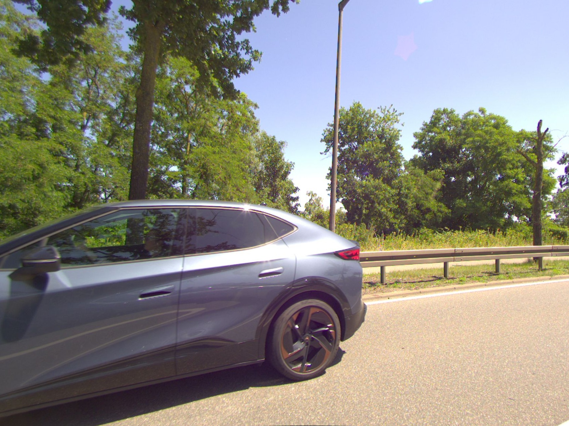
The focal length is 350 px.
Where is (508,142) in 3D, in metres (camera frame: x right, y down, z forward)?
(16.82, -5.12, 25.26)

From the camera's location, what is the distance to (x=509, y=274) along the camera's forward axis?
8.34 meters

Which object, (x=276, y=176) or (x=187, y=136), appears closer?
(x=187, y=136)

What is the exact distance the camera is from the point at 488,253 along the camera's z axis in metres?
8.57

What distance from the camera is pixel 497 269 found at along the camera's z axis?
899 cm

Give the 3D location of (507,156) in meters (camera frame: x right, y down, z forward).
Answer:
(16.33, -4.01, 24.56)

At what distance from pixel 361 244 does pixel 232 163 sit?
1580cm

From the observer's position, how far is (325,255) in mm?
3349

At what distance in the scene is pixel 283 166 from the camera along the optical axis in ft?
85.4

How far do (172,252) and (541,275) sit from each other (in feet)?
31.2

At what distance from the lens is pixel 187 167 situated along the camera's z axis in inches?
740

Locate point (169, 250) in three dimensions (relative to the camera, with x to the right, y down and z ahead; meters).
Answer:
(-0.87, 0.27, 2.73)

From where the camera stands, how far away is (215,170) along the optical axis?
59.3 feet

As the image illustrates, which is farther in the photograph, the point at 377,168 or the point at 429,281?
the point at 377,168

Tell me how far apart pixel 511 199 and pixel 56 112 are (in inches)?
1130

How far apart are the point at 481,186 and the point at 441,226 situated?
190 inches

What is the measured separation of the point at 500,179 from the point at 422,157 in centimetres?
782

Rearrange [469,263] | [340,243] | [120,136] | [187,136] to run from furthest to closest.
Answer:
1. [187,136]
2. [120,136]
3. [469,263]
4. [340,243]

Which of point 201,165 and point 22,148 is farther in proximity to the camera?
point 201,165

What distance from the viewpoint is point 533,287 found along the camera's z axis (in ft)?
23.8

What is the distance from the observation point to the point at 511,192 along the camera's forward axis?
2558 cm

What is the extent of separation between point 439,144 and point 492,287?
1004 inches

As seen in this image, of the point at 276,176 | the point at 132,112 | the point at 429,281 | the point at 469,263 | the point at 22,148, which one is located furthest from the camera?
the point at 276,176
